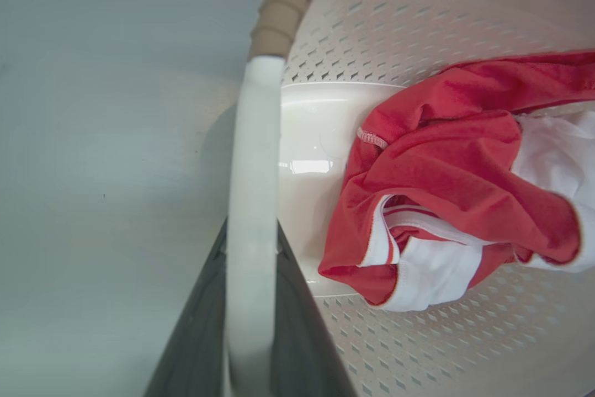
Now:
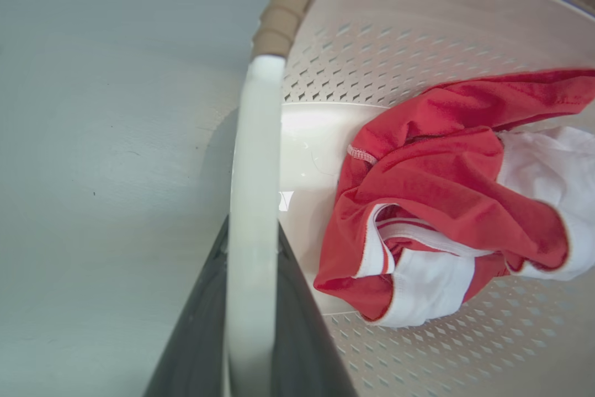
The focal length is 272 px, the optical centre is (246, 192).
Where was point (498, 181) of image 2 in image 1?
[513, 170]
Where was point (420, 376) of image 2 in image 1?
[422, 360]
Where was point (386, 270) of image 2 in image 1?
[390, 261]
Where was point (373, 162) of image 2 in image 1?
[384, 146]
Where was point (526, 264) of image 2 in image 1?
[535, 256]
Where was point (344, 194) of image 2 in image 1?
[351, 180]
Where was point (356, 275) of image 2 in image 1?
[360, 264]
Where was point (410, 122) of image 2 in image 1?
[424, 105]
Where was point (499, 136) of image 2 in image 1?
[518, 119]
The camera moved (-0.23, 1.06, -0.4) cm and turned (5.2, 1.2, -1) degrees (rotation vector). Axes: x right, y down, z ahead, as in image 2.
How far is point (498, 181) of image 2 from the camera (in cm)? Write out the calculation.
Match in image 1: (513, 170)
Lens distortion: too large to triangulate
Depth: about 18.4 cm
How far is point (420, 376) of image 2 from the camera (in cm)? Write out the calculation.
Match in image 1: (422, 360)
Lens distortion: too large to triangulate
Depth: about 18.5 cm
